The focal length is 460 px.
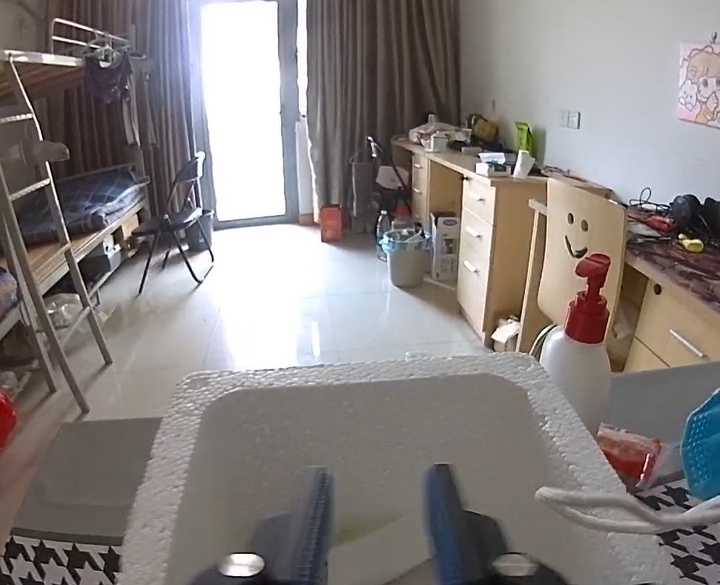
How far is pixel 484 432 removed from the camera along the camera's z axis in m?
0.202

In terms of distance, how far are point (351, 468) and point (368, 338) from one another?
189.1 cm

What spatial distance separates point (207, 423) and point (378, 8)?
373.4 centimetres

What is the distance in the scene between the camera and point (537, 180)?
171.9 centimetres

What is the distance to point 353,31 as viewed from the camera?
3.161 meters

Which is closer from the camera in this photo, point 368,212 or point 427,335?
point 427,335

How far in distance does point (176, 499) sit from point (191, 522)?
0.012m

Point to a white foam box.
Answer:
(359, 431)

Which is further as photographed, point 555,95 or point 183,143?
point 183,143

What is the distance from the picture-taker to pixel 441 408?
0.202 meters

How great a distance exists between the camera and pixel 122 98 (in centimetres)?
268.3

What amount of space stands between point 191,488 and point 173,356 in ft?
6.565

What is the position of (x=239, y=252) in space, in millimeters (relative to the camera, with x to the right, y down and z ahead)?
(-873, -304, 3236)

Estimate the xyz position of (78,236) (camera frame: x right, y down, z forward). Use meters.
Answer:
(-1.698, -0.397, 2.392)

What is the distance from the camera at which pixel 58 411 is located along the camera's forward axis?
1537mm

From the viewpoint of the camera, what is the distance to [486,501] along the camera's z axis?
0.648 ft

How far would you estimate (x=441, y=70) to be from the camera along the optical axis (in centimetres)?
335.1
